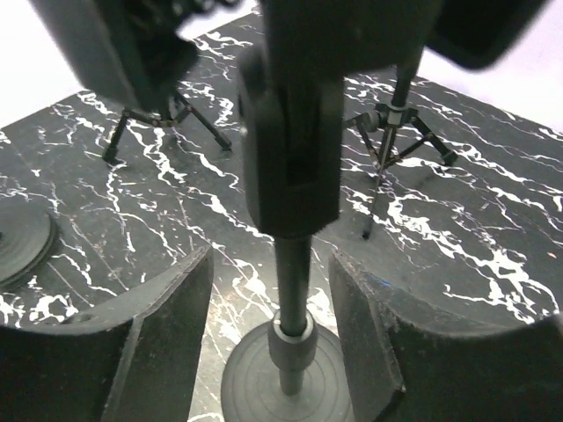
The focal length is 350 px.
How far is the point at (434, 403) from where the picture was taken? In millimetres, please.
63 mm.
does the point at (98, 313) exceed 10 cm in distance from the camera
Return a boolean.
False
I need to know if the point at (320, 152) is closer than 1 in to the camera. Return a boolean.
False
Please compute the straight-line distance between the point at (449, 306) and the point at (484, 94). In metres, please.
0.352 m.
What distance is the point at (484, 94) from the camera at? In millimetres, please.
497 mm.
